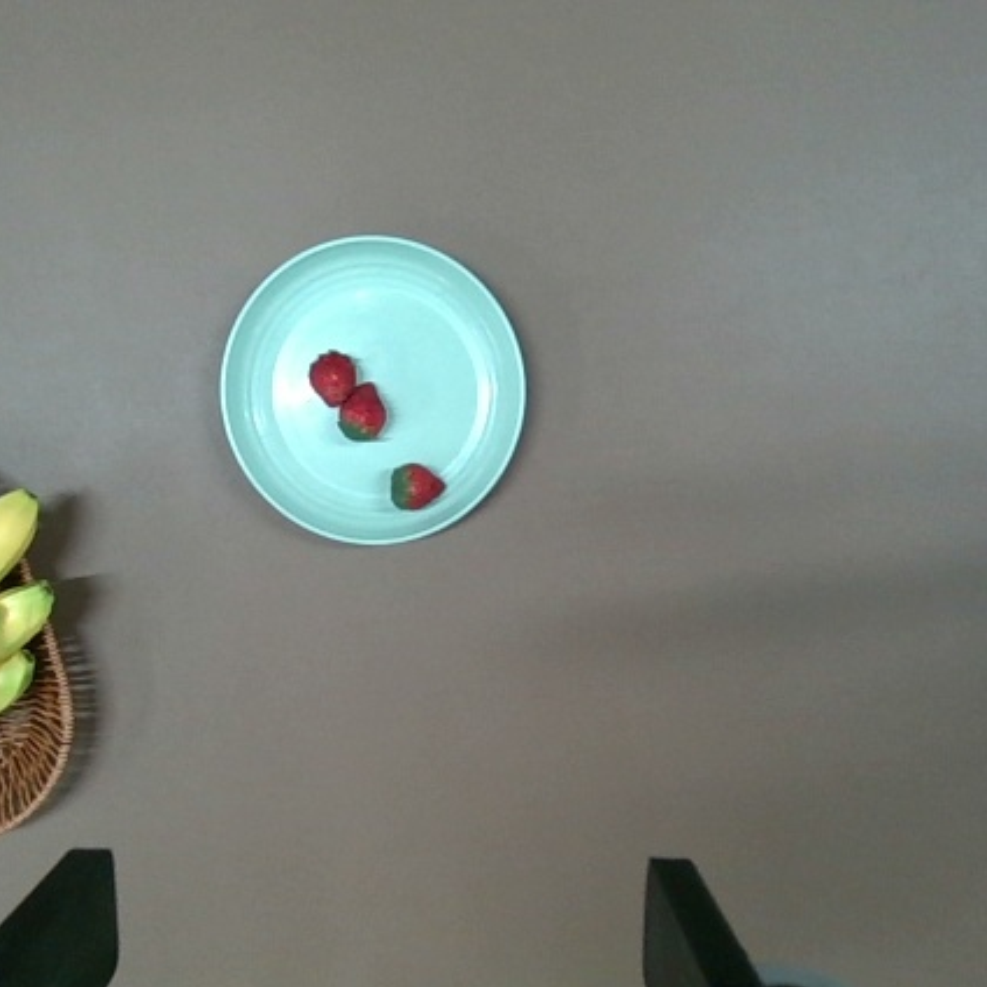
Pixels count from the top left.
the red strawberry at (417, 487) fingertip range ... 44 centimeters
